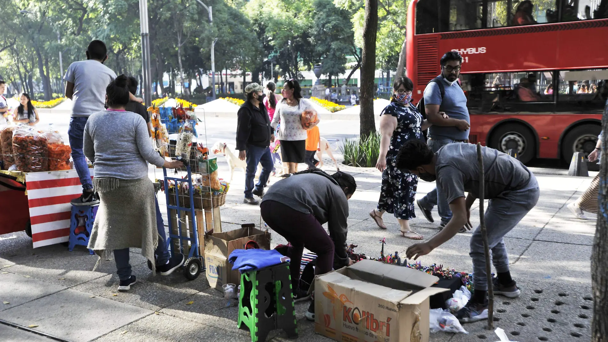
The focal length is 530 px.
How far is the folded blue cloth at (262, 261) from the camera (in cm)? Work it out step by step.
Opposite edges: (232, 269), (288, 257)
Real size: about 37.0 cm
Size in the image = sqrt((288 - 232)^2 + (269 - 257)^2) = 57 px
Depth = focal length * real size / size in the image = 530 * 37.0 / 57 = 344.0 cm
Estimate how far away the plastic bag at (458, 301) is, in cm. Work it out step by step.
Opposite edges: (468, 290), (448, 309)
Real size: about 19.5 cm
Size in the image = sqrt((468 - 448)^2 + (309 - 290)^2) = 28 px
Depth = focal length * real size / size in the image = 530 * 19.5 / 28 = 369.1 cm
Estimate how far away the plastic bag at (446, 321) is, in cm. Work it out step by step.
Opposite edges: (430, 331), (468, 332)
Real size: about 25.2 cm
Size in the image = sqrt((468 - 430)^2 + (332 - 331)^2) = 38 px
Depth = focal length * real size / size in the image = 530 * 25.2 / 38 = 351.5 cm
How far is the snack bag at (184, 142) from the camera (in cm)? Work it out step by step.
Opposite edges: (189, 119), (182, 157)
Real size: about 33.3 cm
Size in the image = sqrt((189 - 182)^2 + (157 - 119)^2) = 39 px
Depth = focal length * real size / size in the image = 530 * 33.3 / 39 = 452.5 cm
